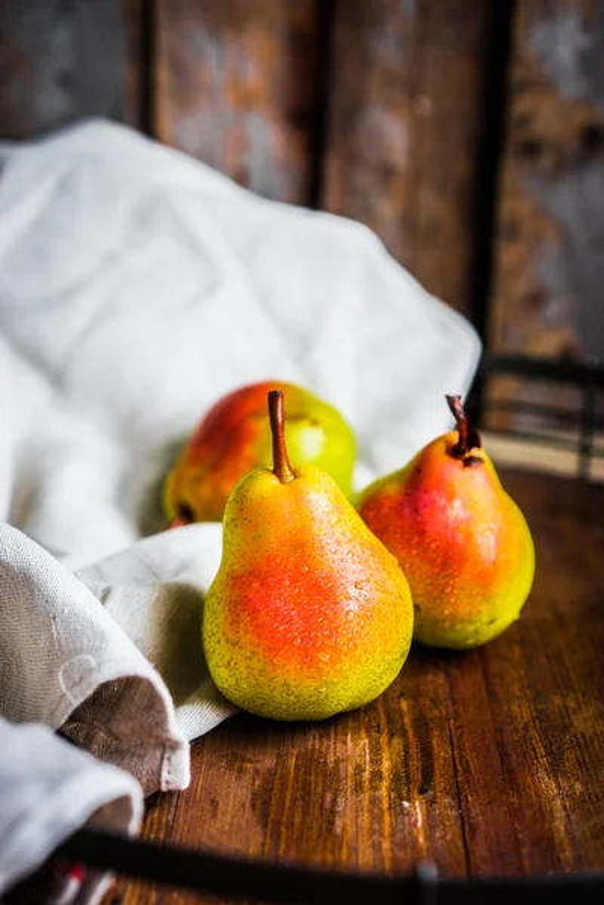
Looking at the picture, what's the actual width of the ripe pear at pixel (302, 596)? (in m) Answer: I'd say 0.062 m.
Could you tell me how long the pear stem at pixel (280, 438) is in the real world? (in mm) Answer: 30 mm.
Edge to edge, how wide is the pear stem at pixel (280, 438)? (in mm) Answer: Around 3 mm across.
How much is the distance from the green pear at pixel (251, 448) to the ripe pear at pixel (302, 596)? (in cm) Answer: Best guess: 12.5 cm.
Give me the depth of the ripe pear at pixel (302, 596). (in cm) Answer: Depth: 43.8 cm.
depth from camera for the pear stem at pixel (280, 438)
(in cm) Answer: 45.0 cm from the camera.
